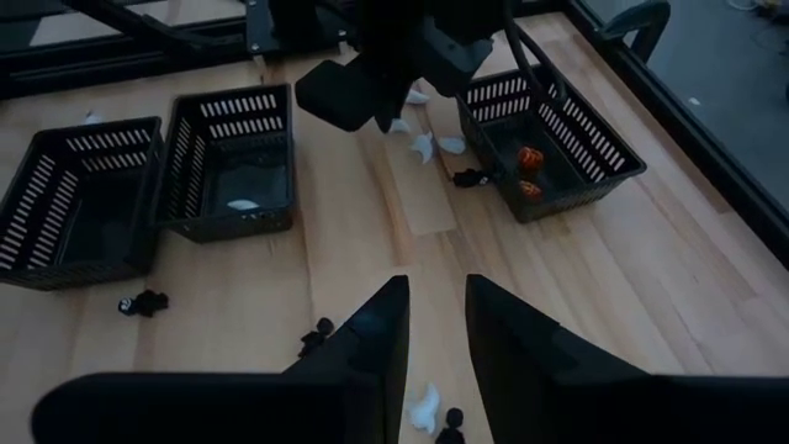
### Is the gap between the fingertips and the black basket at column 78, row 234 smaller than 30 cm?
no

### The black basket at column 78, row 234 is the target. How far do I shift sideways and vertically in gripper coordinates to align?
30.1 cm left; 8.2 cm down

